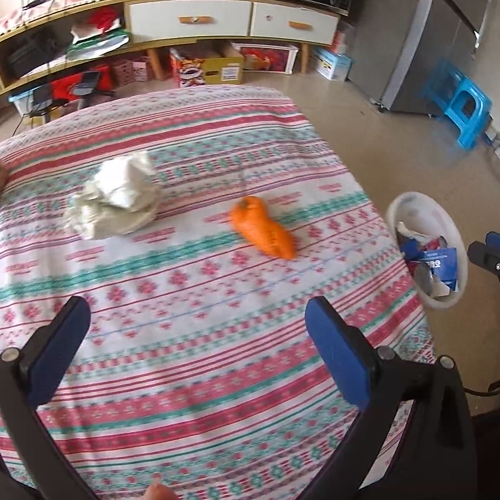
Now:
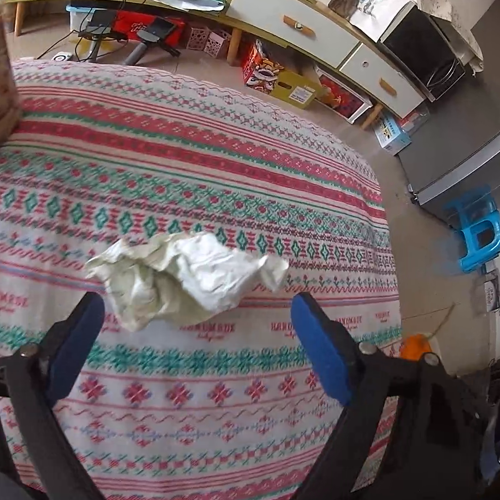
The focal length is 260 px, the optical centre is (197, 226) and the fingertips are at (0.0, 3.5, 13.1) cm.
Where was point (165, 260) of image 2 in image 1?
[95, 189]
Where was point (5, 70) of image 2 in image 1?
out of view
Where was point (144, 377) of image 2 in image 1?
[119, 281]
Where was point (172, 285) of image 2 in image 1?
[112, 209]
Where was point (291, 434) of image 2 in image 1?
[268, 304]
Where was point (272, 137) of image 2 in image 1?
[172, 109]
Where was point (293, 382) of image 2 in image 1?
[244, 256]
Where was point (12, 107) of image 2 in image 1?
[0, 169]
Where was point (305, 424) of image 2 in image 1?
[281, 292]
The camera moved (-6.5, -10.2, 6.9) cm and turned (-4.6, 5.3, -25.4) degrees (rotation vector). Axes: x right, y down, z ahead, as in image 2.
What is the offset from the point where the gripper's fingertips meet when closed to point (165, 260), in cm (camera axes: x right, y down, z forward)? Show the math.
Same point in image 1: (95, 189)
Lens distortion: small
Without the rotation = (95, 189) rotated by (4.6, -5.3, 25.4) degrees = (97, 118)
Disparity in y = 118 - 260 = -142 px
Pixels from centre = 118 - 226 = -108 px
Depth = (focal length * move down - pixels from centre * move ahead) / disparity = (260 * (-10.2) - (-108) * 6.9) / (-142) = (-2652 - (-745.2)) / (-142) = -1906.8 / (-142) = 13.4 cm
Right of the camera = (x - centre x) * depth / focal length = (165 - 197) * 13.4 / 260 = -1.6 cm
Down from the camera = (y - centre y) * depth / focal length = (260 - 226) * 13.4 / 260 = 1.8 cm
From the fingertips = (right, down, depth) - fingertips = (-1.6, 1.8, 13.4) - (0.0, 3.5, 13.1) = (-1.6, -1.7, 0.3) cm
Between the fingers? maybe
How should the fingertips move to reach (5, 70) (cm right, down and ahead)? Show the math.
Same point in image 1: out of view, so can't triangulate
Estimated depth: about 12.2 cm
Right of the camera: about -13.9 cm
Down from the camera: about -11.3 cm
From the fingertips = (right, down, depth) - fingertips = (-13.9, -11.3, 12.2) - (0.0, 3.5, 13.1) = (-13.9, -14.8, -0.9) cm
Between the fingers? no
